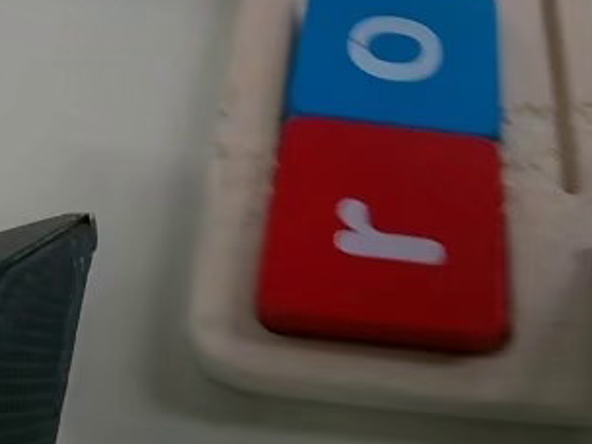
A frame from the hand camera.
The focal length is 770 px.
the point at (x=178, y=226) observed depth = 11.9 centimetres
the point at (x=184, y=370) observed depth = 10.6 centimetres
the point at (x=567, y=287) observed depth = 10.0 centimetres
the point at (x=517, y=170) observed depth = 11.1 centimetres
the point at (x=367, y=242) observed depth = 9.7 centimetres
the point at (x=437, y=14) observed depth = 11.8 centimetres
